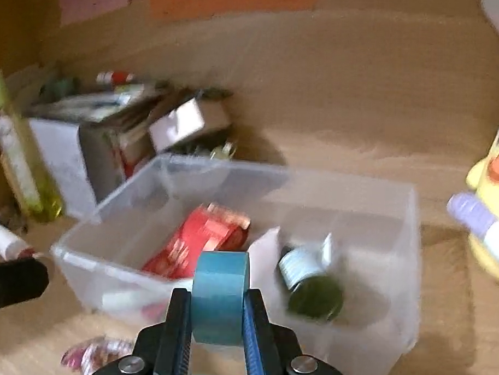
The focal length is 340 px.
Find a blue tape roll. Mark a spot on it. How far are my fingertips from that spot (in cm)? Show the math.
Where the fingertips would meet: at (215, 310), depth ≈ 12.9 cm
Blue tape roll: at (220, 303), depth ≈ 11.7 cm
Ahead = object depth - fingertip depth = 11.7 - 12.9 = -1.2 cm
Right of the fingertips ≈ 0.2 cm
Down from the fingertips ≈ -0.6 cm
Total distance = √(ahead² + right² + down²) = √((-1.2)² + 0.2² + (-0.6)²) = 1.4 cm
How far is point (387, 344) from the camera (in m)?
0.14
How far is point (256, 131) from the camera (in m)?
0.41
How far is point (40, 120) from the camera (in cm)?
36.3
